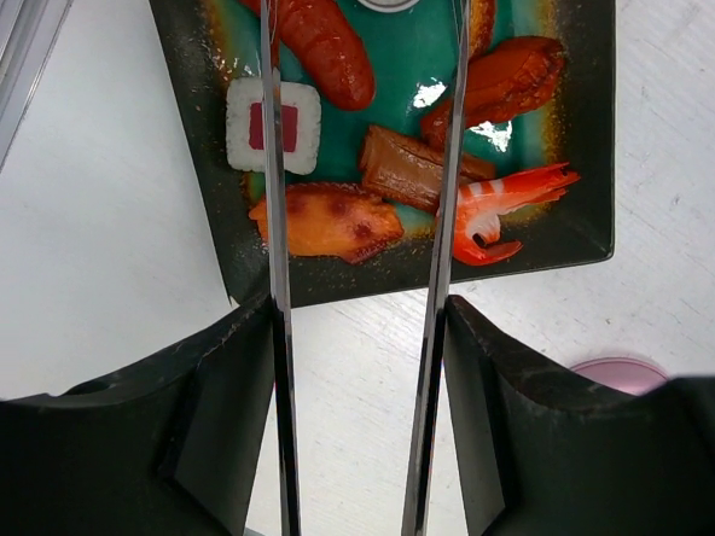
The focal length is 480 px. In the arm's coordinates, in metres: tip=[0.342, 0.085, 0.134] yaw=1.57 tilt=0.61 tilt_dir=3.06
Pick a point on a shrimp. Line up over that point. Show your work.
Shrimp: at (481, 201)
Where the gripper would land: (358, 232)
Error right in the image ≈ 0.059 m
Error up in the image ≈ 0.017 m
Image right, in the arm's axes = (cos(yaw), sin(yaw)) = (cos(1.57), sin(1.57)) = (0.001, 1.000)
Image up, in the arm's axes = (-sin(yaw), cos(yaw)) = (-1.000, 0.001)
Move = error right × image right + error up × image up = 0.059 × (0.001, 1.000) + 0.017 × (-1.000, 0.001) = (-0.017, 0.059) m
Goal = tip + move = (0.342, 0.085) + (-0.017, 0.059) = (0.325, 0.144) m
Length of the move = √((-0.017)² + 0.059²) = 0.061 m
Lined up already (within 0.02 m)? 0.061 ≥ 0.02, so no
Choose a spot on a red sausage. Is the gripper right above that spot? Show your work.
Red sausage: at (315, 29)
Where the gripper would land: (358, 232)
Error right in the image ≈ -0.018 m
Error up in the image ≈ 0.092 m
Image right, in the arm's axes = (cos(yaw), sin(yaw)) = (cos(1.57), sin(1.57)) = (0.001, 1.000)
Image up, in the arm's axes = (-sin(yaw), cos(yaw)) = (-1.000, 0.001)
Move = error right × image right + error up × image up = -0.018 × (0.001, 1.000) + 0.092 × (-1.000, 0.001) = (-0.092, -0.018) m
Goal = tip + move = (0.342, 0.085) + (-0.092, -0.018) = (0.250, 0.067) m
Length of the move = √((-0.092)² + (-0.018)²) = 0.094 m
Lined up (within 0.02 m)? 0.094 ≥ 0.02, so no
